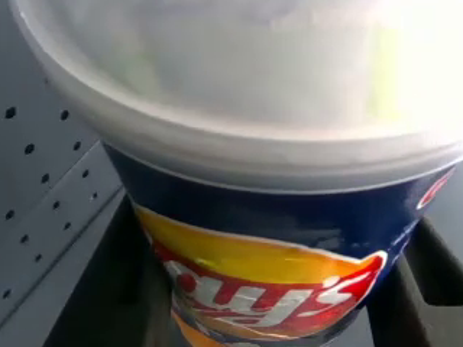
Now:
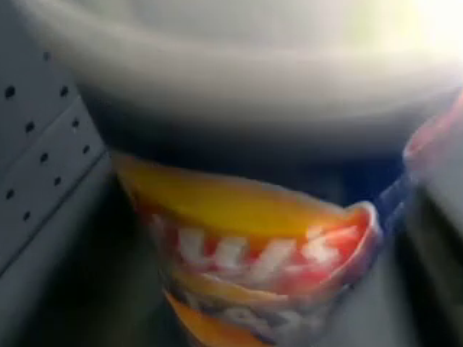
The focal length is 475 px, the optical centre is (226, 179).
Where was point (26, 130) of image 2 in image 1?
[42, 182]
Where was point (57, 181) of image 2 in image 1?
[66, 226]
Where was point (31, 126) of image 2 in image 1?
[46, 178]
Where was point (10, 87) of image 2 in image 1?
[30, 144]
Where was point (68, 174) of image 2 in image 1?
[77, 219]
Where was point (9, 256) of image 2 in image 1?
[20, 296]
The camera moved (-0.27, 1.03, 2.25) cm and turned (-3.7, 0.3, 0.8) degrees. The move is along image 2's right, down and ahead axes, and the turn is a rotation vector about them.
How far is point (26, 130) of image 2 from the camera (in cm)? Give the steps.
Match in image 1: (42, 182)
Lens distortion: small
Without the rotation = (42, 182) rotated by (3.7, -0.3, -0.8) degrees = (39, 154)
Shift in y = 154 − 130 = 24 px
Pixels from centre = 154 − 179 = -25 px
Depth = (focal length × move down − pixels from centre × move ahead) / shift = (475 × 1.03 − (-25) × 2.25) / 24 = (489.25 − (-56.25)) / 24 = 545.5 / 24 = 22.7 cm
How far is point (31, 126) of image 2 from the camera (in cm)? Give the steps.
Match in image 1: (46, 178)
Lens distortion: small
Without the rotation = (46, 178) rotated by (3.7, -0.3, -0.8) degrees = (43, 150)
Shift in y = 150 − 126 = 24 px
Pixels from centre = 150 − 179 = -29 px
Depth = (focal length × move down − pixels from centre × move ahead) / shift = (475 × 1.03 − (-29) × 2.25) / 24 = (489.25 − (-65.25)) / 24 = 554.5 / 24 = 23.1 cm
